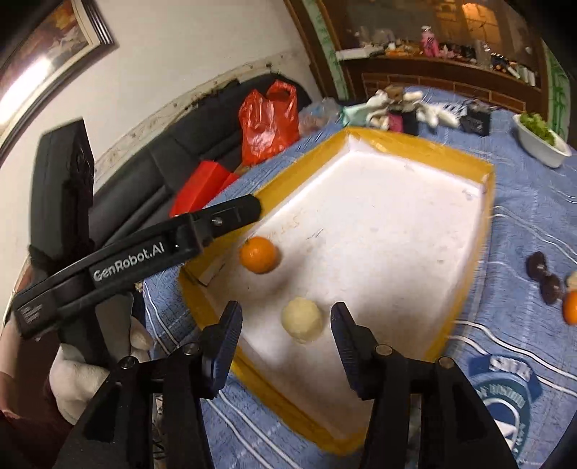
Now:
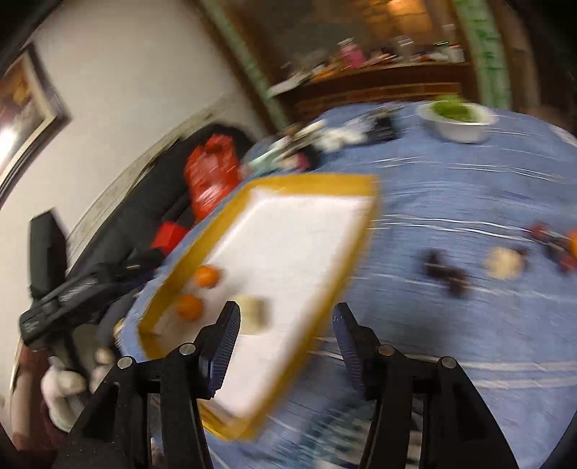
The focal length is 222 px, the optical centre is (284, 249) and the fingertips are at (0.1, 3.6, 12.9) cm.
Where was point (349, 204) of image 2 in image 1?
[462, 183]
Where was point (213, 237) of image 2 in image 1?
[300, 177]
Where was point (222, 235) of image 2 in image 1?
[309, 177]
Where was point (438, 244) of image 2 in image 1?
[540, 250]
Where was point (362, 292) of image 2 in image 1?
[482, 277]
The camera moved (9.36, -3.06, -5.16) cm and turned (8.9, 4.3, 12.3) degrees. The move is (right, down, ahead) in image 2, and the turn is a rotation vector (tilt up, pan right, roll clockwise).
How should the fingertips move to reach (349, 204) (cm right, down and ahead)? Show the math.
In image 1: (462, 183)
Lens distortion: too large to triangulate
Depth by eye: about 28.3 cm
Right of the camera: about 8.6 cm
Down from the camera: about -5.9 cm
Offset = (right, down, depth) - fingertips = (8.6, -5.9, 28.3) - (0.1, 3.6, 12.9) = (8.5, -9.5, 15.4) cm
Is that point where the fingertips would close? no
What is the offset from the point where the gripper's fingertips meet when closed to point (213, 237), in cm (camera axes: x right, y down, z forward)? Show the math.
In image 1: (300, 177)
Lens distortion: small
With the camera's turn undone = (300, 177) rotated by (-8.9, -4.3, -12.3) degrees = (272, 213)
Parallax in x = 272 - 213 = 59 px
Pixels from centre = 272 - 284 = -12 px
Depth = (focal length * move right - pixels from centre * move ahead) / parallax = (222 * 9.36 - (-12) * (-5.16)) / 59 = (2077.92 - 61.92) / 59 = 2016 / 59 = 34.2 cm
Right of the camera: about -11.4 cm
Down from the camera: about -1.8 cm
Offset = (right, down, depth) - fingertips = (-11.4, -1.8, 34.2) - (0.1, 3.6, 12.9) = (-11.5, -5.4, 21.3) cm
Is that point where the fingertips would close? no
